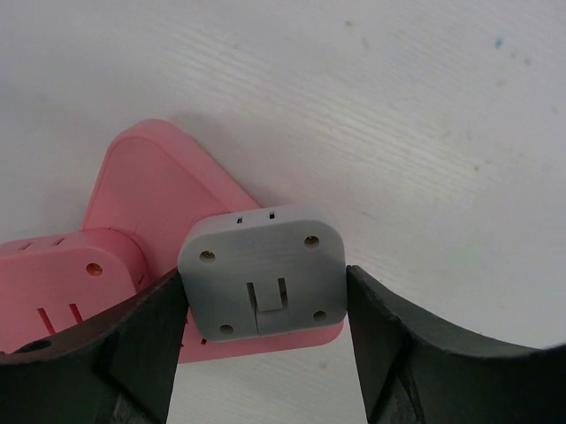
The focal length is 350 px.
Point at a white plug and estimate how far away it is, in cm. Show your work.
Position in the image: (262, 271)
Opposite edges: (183, 283), (344, 261)
Size in pixels = sqrt((344 - 183)^2 + (283 - 261)^2) = 162 px
Actual size ≈ 6.2 cm
Depth = focal length * actual size / size in pixels = 350 * 6.2 / 162 = 13.4 cm
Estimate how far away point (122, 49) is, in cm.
16.3
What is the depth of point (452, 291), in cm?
19.6
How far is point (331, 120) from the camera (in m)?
0.174
